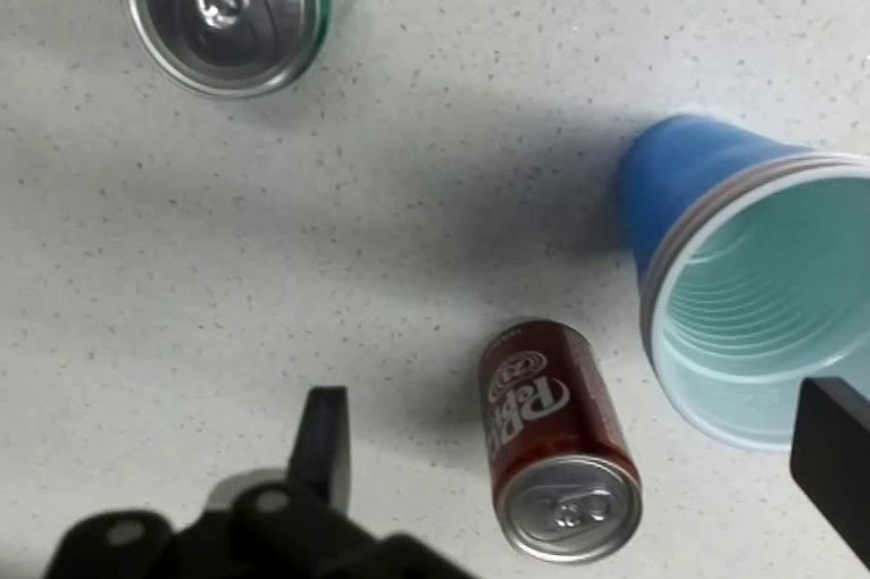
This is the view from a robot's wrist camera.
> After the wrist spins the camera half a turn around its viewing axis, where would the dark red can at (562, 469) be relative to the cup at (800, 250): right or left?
Right
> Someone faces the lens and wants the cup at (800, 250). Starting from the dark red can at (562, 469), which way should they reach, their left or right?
Left
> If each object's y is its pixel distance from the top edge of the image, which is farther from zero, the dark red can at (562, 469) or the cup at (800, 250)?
The dark red can
